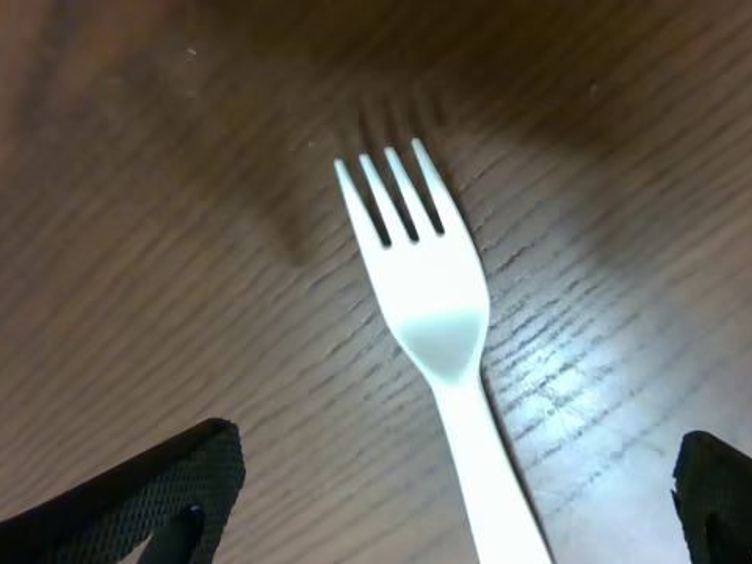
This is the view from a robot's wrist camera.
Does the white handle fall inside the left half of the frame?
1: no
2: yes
1
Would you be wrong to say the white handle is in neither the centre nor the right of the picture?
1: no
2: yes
2
